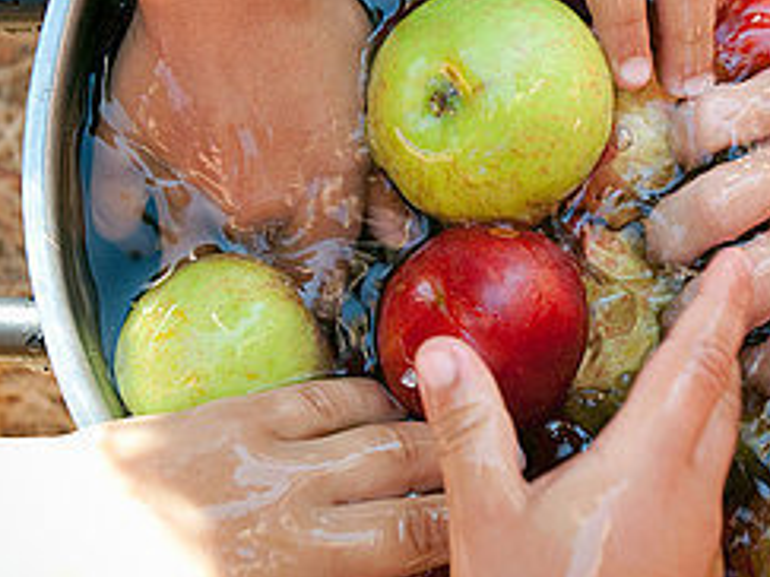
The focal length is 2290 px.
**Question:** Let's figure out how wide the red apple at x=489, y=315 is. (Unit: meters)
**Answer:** 0.061

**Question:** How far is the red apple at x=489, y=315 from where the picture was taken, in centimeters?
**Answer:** 66.4

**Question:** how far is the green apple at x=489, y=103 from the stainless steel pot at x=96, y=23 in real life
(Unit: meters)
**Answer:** 0.128

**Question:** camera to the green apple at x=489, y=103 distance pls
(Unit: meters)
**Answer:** 0.667

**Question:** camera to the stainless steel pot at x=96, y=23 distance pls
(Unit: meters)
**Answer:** 0.700

